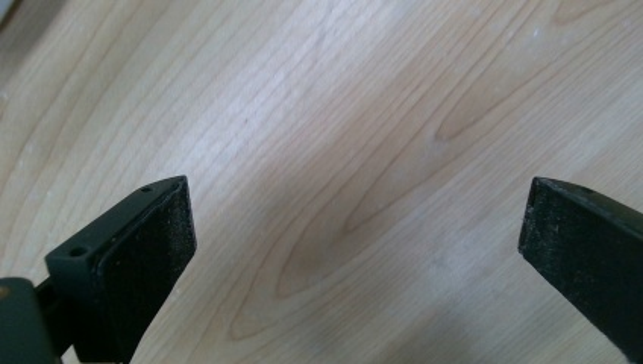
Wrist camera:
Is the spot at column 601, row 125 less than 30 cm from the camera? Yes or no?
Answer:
Yes.
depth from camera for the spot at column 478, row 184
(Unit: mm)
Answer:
Roughly 128 mm from the viewpoint.
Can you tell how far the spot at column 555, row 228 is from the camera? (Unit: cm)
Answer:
Maybe 7.9 cm.
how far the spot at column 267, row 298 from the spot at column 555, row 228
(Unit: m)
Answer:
About 0.108 m, straight-line.
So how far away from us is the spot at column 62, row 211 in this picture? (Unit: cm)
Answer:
Depth: 14.1 cm.
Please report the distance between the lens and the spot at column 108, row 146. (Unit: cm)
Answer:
13.5 cm from the camera.
